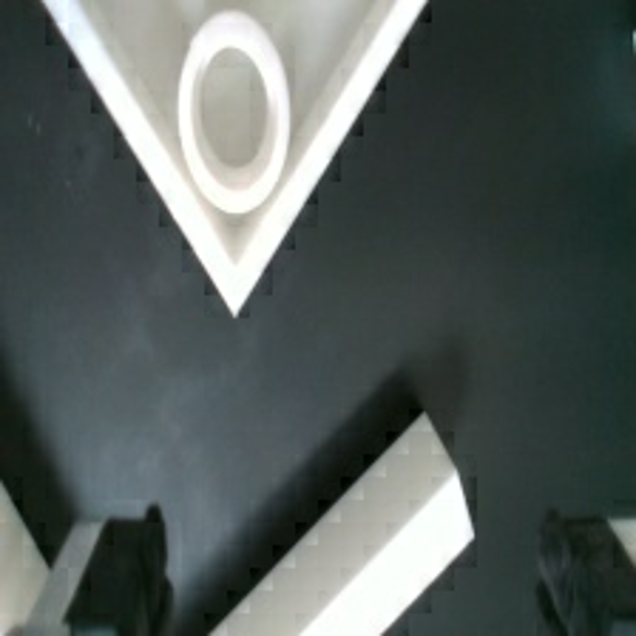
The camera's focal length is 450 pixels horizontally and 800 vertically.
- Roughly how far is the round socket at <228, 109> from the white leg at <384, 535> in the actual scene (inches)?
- Approximately 4.2 inches
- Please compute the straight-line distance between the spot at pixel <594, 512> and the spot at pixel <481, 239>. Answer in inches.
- Approximately 4.5 inches
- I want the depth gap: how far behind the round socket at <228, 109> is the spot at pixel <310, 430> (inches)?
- Approximately 1.3 inches
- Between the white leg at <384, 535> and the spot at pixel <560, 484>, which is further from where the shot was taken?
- The spot at pixel <560, 484>
